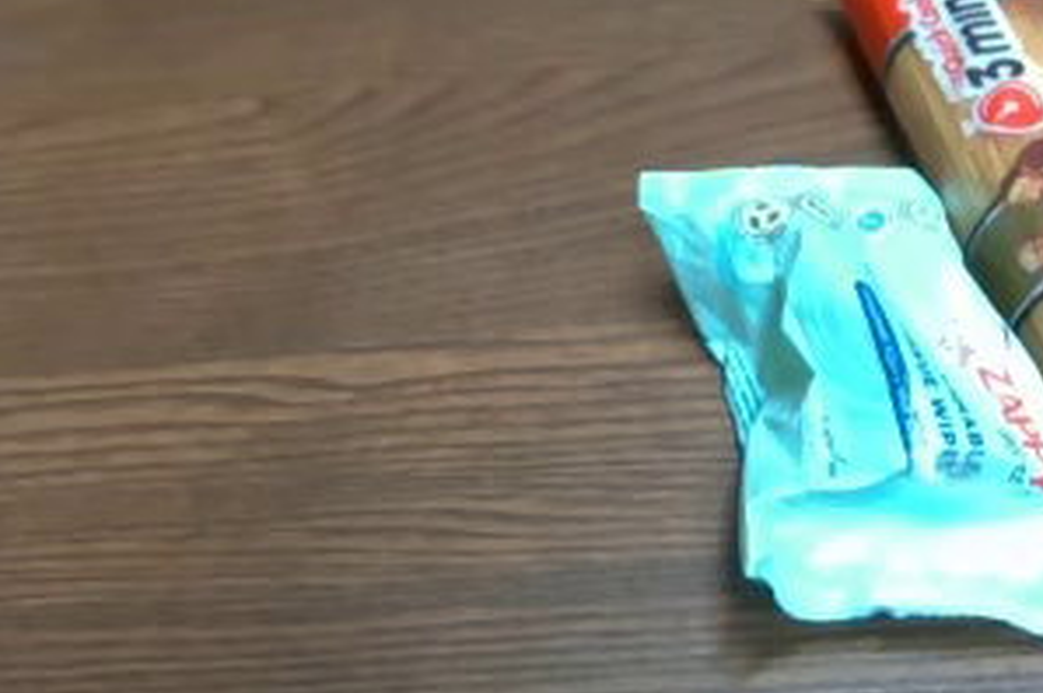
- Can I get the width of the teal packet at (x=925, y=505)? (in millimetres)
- Approximately 68 mm.
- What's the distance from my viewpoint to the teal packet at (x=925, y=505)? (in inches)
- It's 9.2 in away.
